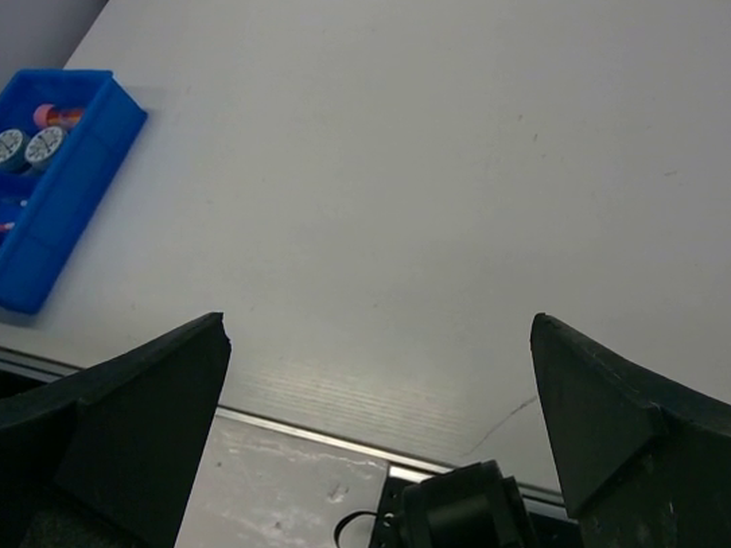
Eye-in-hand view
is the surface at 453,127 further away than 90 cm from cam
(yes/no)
no
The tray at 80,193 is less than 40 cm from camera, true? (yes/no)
no
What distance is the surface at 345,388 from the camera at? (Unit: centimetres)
53.7 cm
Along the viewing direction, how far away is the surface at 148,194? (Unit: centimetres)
74.3 cm
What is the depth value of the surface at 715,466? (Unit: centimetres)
6.0 cm
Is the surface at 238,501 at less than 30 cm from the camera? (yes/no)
no
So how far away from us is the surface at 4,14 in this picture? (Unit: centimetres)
90.3 cm
